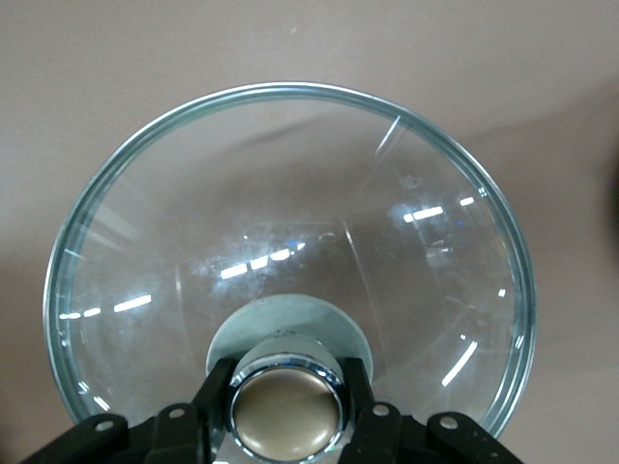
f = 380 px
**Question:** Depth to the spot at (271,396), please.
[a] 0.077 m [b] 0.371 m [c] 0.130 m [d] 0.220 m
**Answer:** [c] 0.130 m

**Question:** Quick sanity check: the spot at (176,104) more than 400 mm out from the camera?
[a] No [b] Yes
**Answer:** [a] No

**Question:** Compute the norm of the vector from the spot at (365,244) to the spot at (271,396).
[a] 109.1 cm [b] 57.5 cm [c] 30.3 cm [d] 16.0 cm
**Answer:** [d] 16.0 cm

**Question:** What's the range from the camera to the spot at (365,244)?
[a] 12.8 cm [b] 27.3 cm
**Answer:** [b] 27.3 cm

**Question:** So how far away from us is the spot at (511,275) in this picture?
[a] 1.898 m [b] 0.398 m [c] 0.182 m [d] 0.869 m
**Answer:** [c] 0.182 m

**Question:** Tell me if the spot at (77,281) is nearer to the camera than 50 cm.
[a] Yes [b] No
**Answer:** [a] Yes

